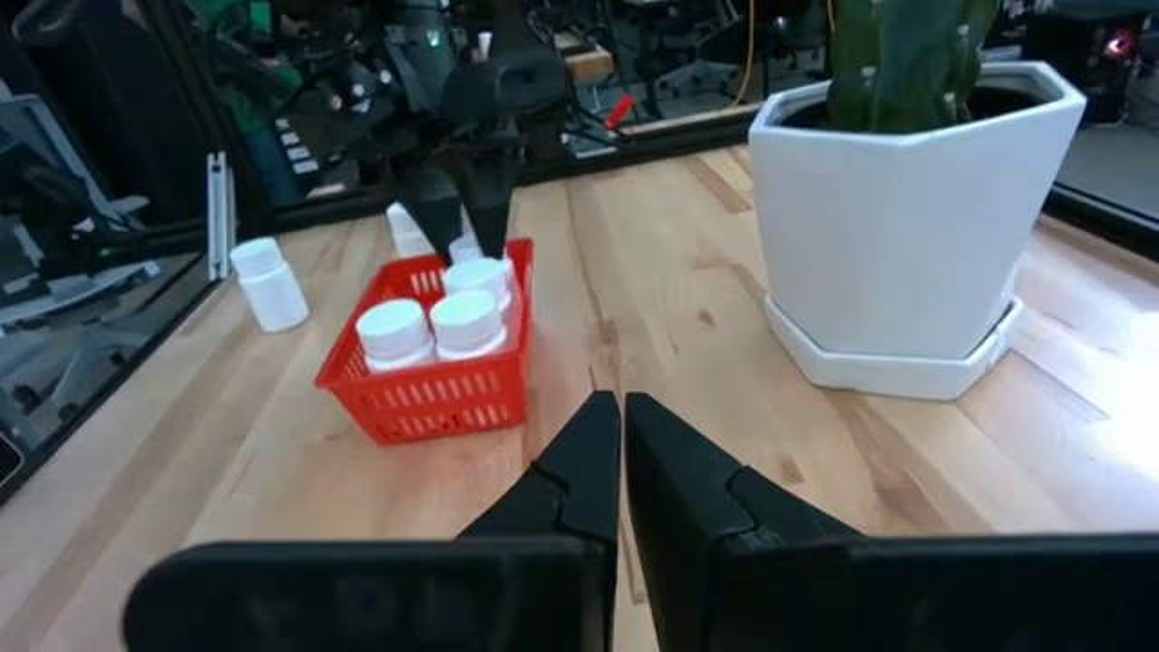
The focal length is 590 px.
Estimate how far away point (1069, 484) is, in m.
0.243
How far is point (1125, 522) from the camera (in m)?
0.225
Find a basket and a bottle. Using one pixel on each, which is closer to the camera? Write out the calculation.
Basket: pixel (440, 399), depth ≈ 31.5 cm
Bottle: pixel (267, 281), depth ≈ 47.4 cm
Comparison: 31.5 < 47.4
Answer: basket
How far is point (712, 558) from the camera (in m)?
0.061
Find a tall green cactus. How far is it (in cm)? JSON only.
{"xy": [908, 42], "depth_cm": 24.4}
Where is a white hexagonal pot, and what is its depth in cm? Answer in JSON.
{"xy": [899, 214], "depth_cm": 24.6}
